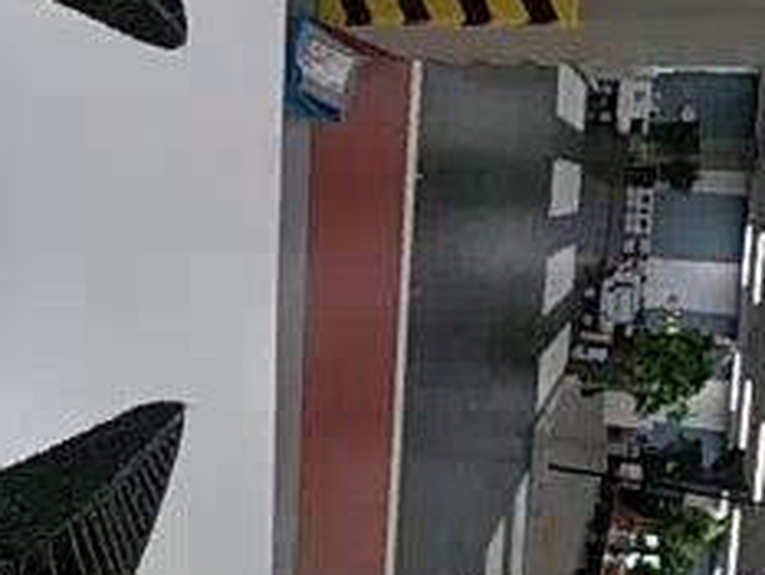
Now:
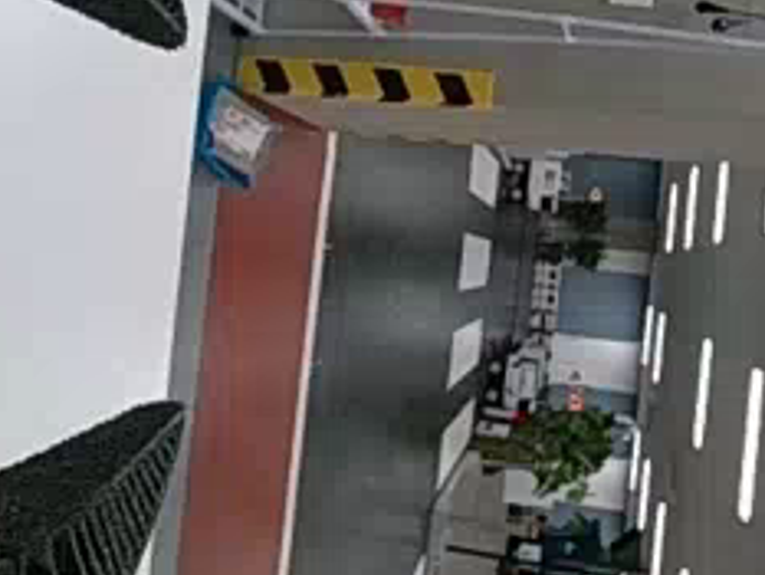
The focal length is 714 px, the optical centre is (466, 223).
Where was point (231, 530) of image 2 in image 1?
[344, 449]
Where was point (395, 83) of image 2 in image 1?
[477, 5]
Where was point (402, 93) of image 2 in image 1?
[484, 15]
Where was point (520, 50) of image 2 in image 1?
out of view
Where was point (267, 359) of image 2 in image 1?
[367, 289]
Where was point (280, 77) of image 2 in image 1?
[361, 8]
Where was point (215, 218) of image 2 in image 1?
[308, 153]
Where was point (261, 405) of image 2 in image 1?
[364, 333]
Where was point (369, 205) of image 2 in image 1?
[457, 134]
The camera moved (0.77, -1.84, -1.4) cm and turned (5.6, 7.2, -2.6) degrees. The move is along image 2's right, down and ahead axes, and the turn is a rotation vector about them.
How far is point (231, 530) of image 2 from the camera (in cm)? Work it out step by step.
In image 1: (344, 449)
Lens distortion: small
With the camera's turn undone = (344, 449) rotated by (-5.6, -7.2, 2.6) degrees = (230, 529)
Shift in x = 230 - 231 = -1 px, too small to triangulate
Depth ≈ 252.9 cm
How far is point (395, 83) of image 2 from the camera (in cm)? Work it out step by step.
In image 1: (477, 5)
Lens distortion: small
With the camera's turn undone = (477, 5) rotated by (-5.6, -7.2, 2.6) degrees = (396, 77)
Shift in y = 77 - 83 = -6 px, too small to triangulate
Depth ≈ 211.8 cm
